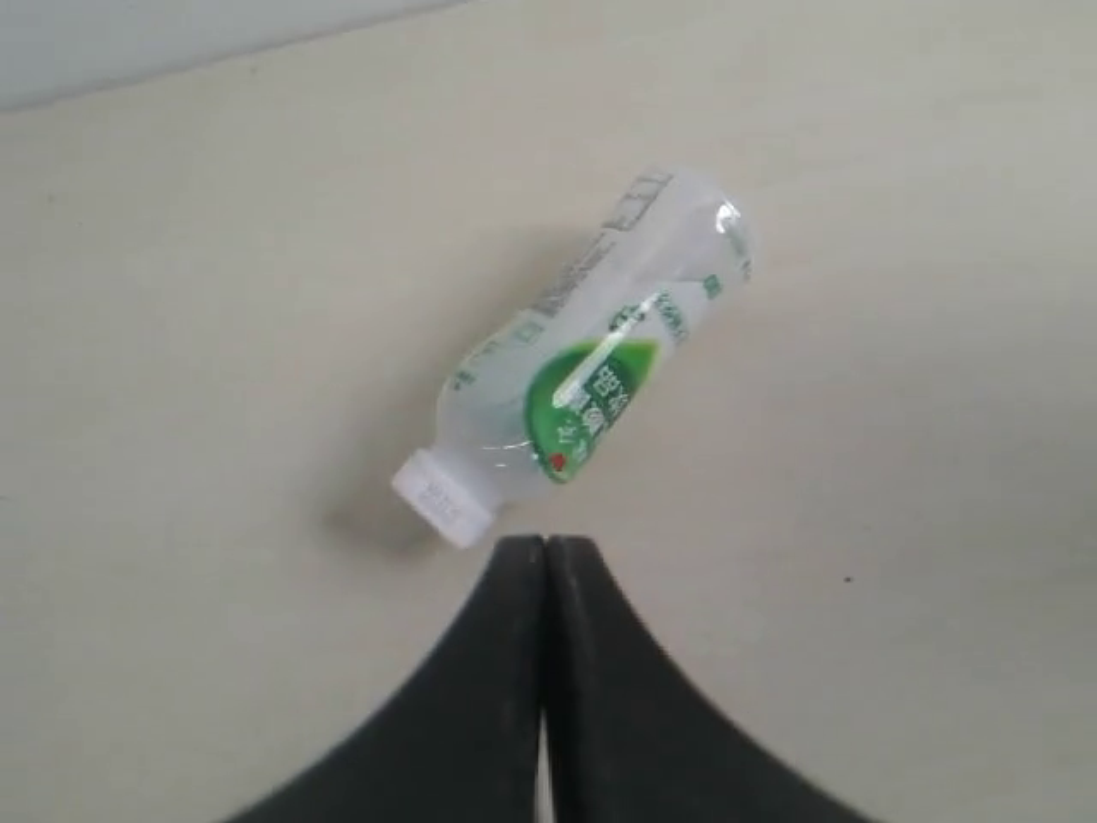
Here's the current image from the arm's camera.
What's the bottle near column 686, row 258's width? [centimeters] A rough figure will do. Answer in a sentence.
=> A grasp on the bottle near column 686, row 258 requires a jaw opening of about 6 cm.
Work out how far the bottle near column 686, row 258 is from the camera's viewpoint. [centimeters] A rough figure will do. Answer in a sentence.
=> From the lens, the bottle near column 686, row 258 is about 33 cm away.
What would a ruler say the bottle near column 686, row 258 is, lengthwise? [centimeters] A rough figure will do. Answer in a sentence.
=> Judging from the image, the bottle near column 686, row 258 is about 17 cm long.
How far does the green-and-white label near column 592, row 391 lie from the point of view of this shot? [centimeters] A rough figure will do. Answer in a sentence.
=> The distance from the camera to the green-and-white label near column 592, row 391 is 32 cm.
